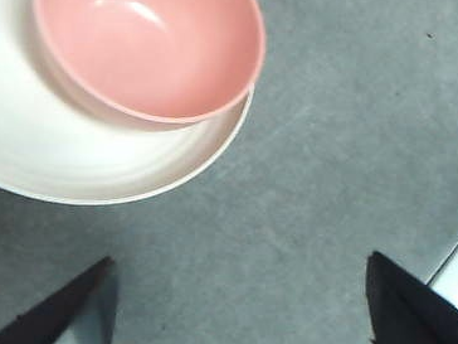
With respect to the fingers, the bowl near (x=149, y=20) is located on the left.
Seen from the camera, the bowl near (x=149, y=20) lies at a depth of 35.6 centimeters.
